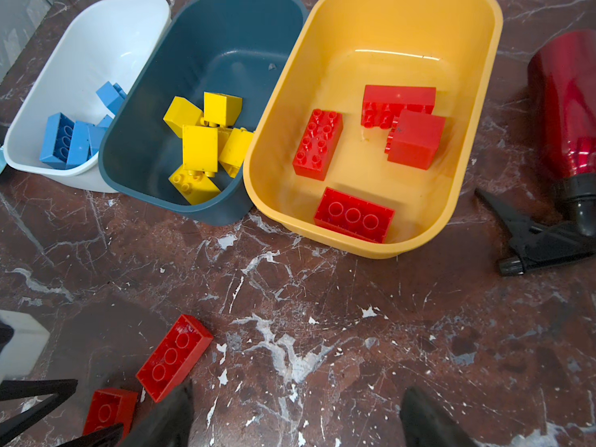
in the image, relative to the yellow tub at pixel column 401, row 42, is the dark red cylinder left or right? Answer: right
Gripper should close in on the dark red cylinder. Down or up in the image? Answer: up
